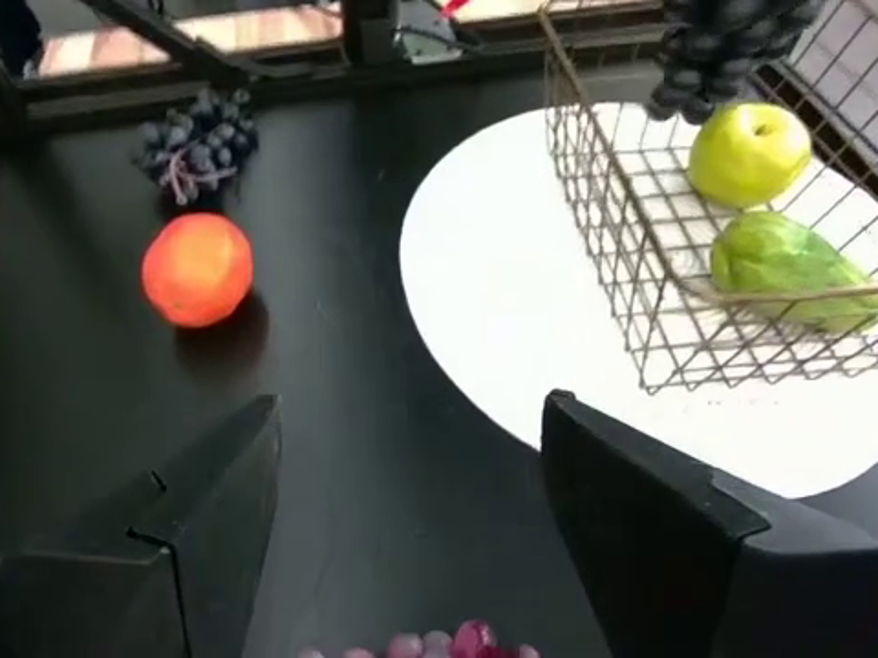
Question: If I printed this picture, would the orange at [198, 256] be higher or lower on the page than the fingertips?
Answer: Higher

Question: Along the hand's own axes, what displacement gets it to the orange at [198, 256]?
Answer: Left 0.117 meters, then down 0.036 meters, then forward 0.270 meters

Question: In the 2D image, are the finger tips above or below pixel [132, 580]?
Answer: Above

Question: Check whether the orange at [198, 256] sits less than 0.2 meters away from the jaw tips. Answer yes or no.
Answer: No

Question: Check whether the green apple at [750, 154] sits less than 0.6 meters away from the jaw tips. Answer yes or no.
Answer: Yes

